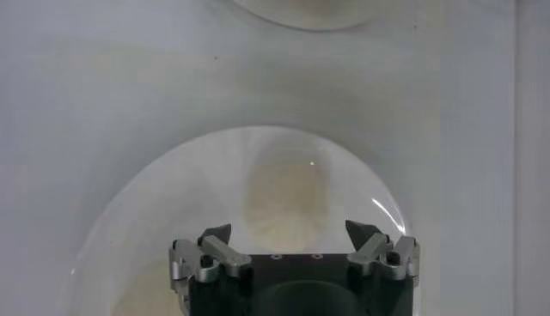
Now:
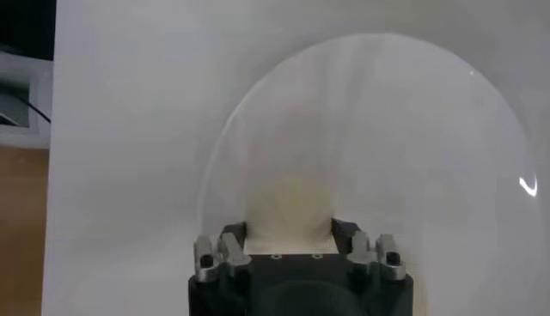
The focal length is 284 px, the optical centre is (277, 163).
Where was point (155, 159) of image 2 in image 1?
[30, 248]
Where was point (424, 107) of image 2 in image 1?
[309, 190]
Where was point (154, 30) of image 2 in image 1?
[35, 119]
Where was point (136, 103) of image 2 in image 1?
[11, 192]
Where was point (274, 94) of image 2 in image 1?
[156, 184]
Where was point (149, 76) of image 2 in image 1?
[27, 165]
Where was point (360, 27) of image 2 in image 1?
[250, 113]
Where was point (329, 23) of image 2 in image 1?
[219, 110]
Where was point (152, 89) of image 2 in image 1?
[30, 178]
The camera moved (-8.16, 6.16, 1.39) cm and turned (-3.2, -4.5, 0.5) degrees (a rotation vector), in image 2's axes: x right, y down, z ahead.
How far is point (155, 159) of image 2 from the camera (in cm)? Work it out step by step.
Same point in image 1: (30, 248)
Lens distortion: small
Corrected for the turn = (30, 248) rotated by (3.2, 4.5, -0.5) degrees = (70, 228)
Shift in x = 70 − 155 = -85 px
Pixels from centre = 70 − 277 = -207 px
Depth = (focal length × move right − pixels from centre × move ahead) / shift = (284 × (-8.16) − (-207) × 1.39) / (-85) = (-2317.44 − (-287.73)) / (-85) = -2029.71 / (-85) = 23.9 cm
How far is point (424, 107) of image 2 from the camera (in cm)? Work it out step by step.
Same point in image 1: (309, 190)
Lens distortion: small
Corrected for the turn = (309, 190) rotated by (3.2, 4.5, -0.5) degrees = (332, 174)
Shift in x = 332 − 424 = -92 px
Pixels from centre = 332 − 277 = 55 px
Depth = (focal length × move right − pixels from centre × move ahead) / shift = (284 × (-8.16) − 55 × 1.39) / (-92) = (-2317.44 − 76.45) / (-92) = -2393.89 / (-92) = 26.0 cm
